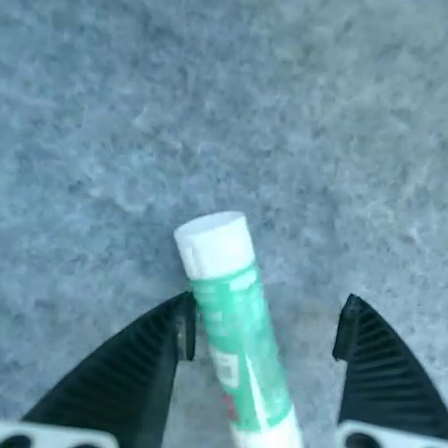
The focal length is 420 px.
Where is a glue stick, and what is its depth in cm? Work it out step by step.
Position in the image: (216, 247)
Opposite edges: (208, 343), (271, 326)
Size in pixels = sqrt((271 - 208)^2 + (343 - 326)^2) = 65 px
Real size: about 1.8 cm
Distance from the camera = focal length * real size / size in pixels = 420 * 1.8 / 65 = 11.6 cm
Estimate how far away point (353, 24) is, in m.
0.11
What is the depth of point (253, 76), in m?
0.11
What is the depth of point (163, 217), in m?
0.12
